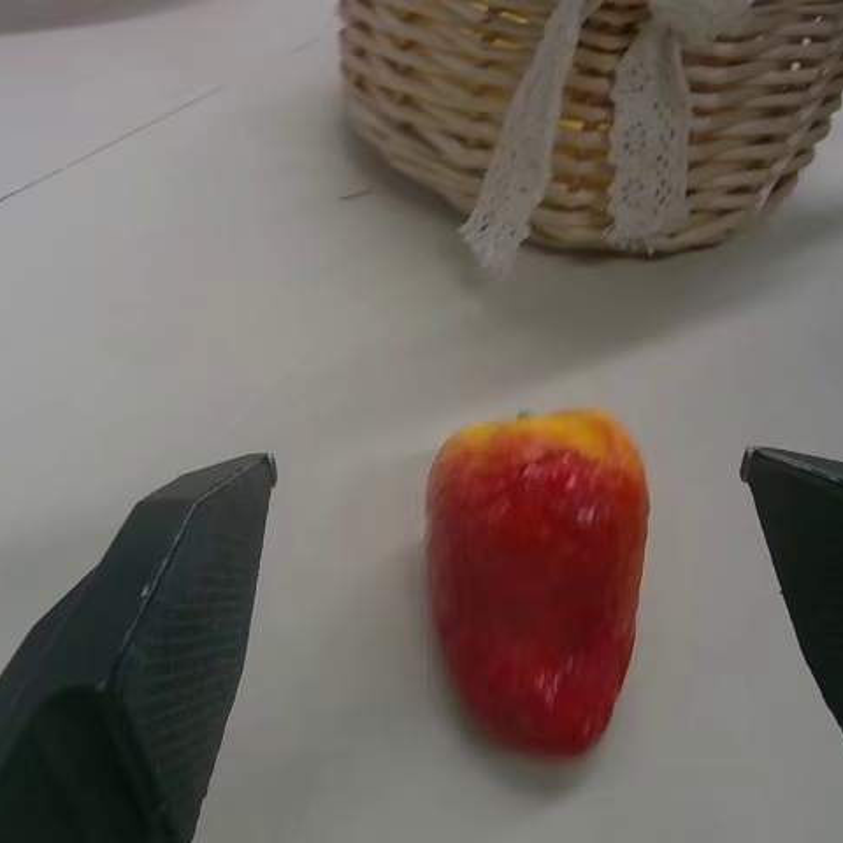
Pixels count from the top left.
Along its longest axis, the fruit measures 64 mm.
The distance from the camera to the fruit is 127 mm.
The physical width of the fruit comes out to 41 mm.
